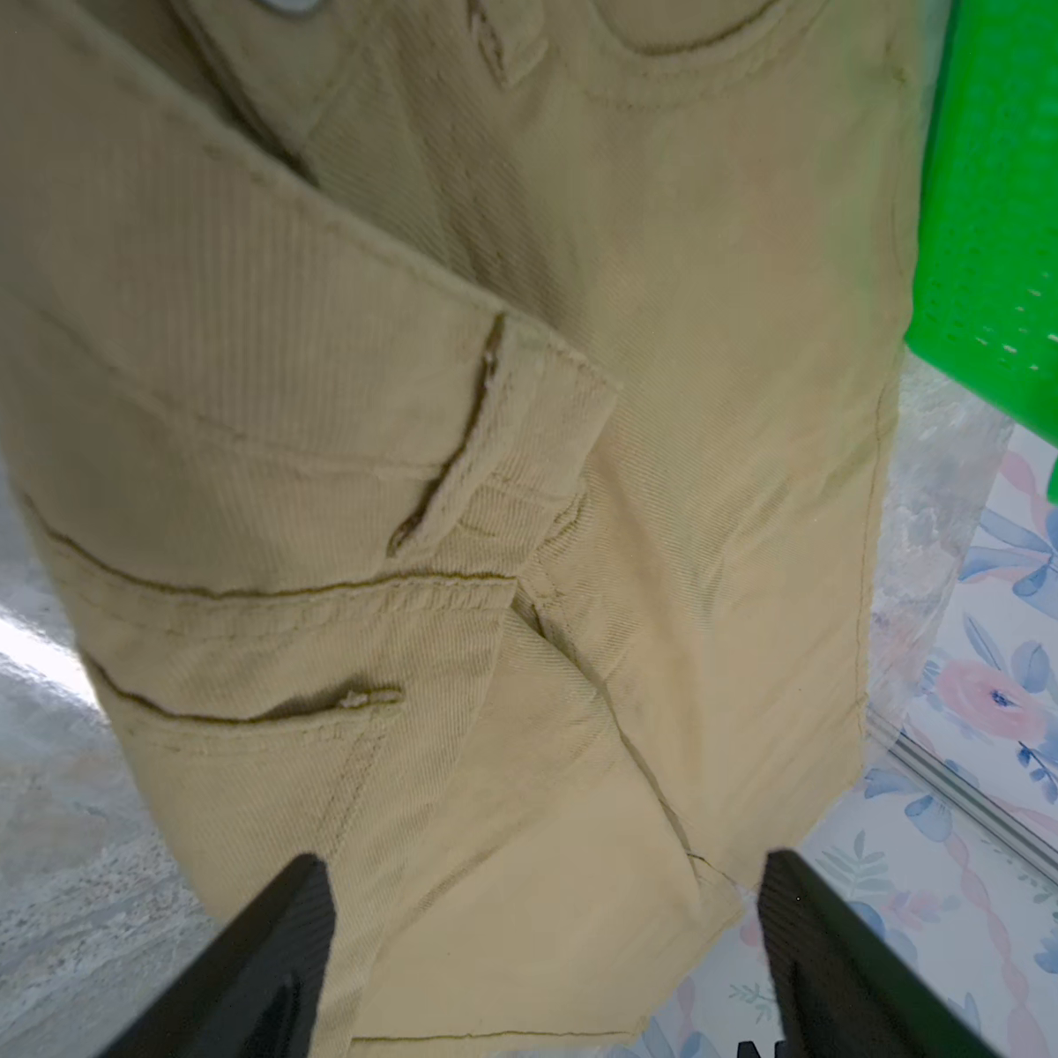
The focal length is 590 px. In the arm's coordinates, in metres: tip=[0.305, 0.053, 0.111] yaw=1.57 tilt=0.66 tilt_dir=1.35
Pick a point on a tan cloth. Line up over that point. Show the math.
Tan cloth: pixel (609, 236)
Going straight down, the gripper lands at: (372, 625)
Offset right in the picture ≈ 0.088 m
Offset up in the picture ≈ 0.068 m
Picture right, in the arm's axes = (cos(yaw), sin(yaw)) = (cos(1.57), sin(1.57)) = (0.001, 1.000)
Picture up, in the arm's axes = (-sin(yaw), cos(yaw)) = (-1.000, 0.001)
Move = offset right × picture right + offset up × picture up = 0.088 × (0.001, 1.000) + 0.068 × (-1.000, 0.001) = (-0.068, 0.088) m
New position = tip + move = (0.305, 0.053) + (-0.068, 0.088) = (0.237, 0.141) m
Length of the move = √((-0.068)² + 0.088²) = 0.111 m
Lined up before the move (within 0.02 m)? 0.111 ≥ 0.02, so no
